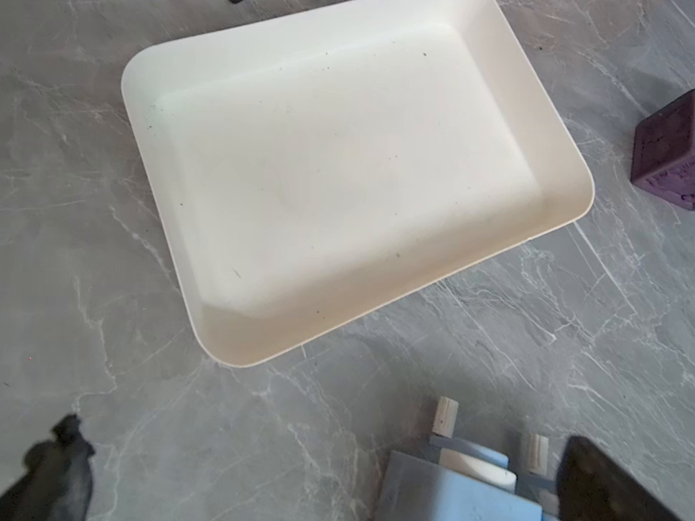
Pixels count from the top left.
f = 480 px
Question: Compared with the jaws, is the white tray located at (x=170, y=125) on the left or the right?
Answer: left

Question: How far off is the white tray located at (x=170, y=125) from whoever took this picture, in millimetres? A rough figure will do.
Answer: about 319 mm

